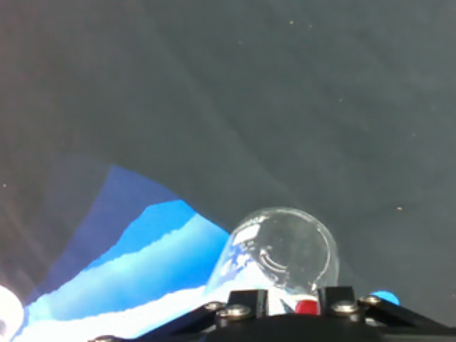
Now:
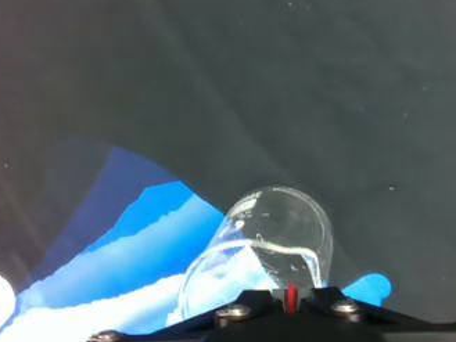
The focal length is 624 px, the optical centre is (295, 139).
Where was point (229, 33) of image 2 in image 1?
[228, 52]
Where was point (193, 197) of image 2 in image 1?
[196, 216]
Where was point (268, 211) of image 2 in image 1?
[273, 231]
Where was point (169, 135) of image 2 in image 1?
[169, 154]
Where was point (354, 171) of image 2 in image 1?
[360, 190]
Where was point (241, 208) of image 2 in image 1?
[246, 228]
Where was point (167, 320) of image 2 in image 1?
hidden
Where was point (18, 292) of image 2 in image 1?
[26, 304]
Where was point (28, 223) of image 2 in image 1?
[30, 240]
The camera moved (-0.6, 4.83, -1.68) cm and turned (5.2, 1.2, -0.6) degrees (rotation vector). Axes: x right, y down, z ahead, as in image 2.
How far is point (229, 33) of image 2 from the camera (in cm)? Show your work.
Match in image 1: (228, 52)
Lens distortion: small
Corrected for the turn = (228, 52) rotated by (-5.2, -1.2, 0.6) degrees = (216, 108)
Parallax in y = 108 − 33 = 75 px
Pixels from centre = 108 − 139 = -31 px
Depth = (focal length × move down − pixels from centre × move ahead) / parallax = (624 × 4.83 − (-31) × (-1.68)) / 75 = (3013.92 − 52.08) / 75 = 2961.84 / 75 = 39.5 cm
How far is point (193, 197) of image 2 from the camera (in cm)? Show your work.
Match in image 1: (196, 216)
Lens distortion: small
Corrected for the turn = (196, 216) rotated by (-5.2, -1.2, 0.6) degrees = (180, 274)
Parallax in y = 274 − 197 = 77 px
Pixels from centre = 274 − 139 = 135 px
Depth = (focal length × move down − pixels from centre × move ahead) / parallax = (624 × 4.83 − 135 × (-1.68)) / 77 = (3013.92 − (-226.8)) / 77 = 3240.72 / 77 = 42.1 cm
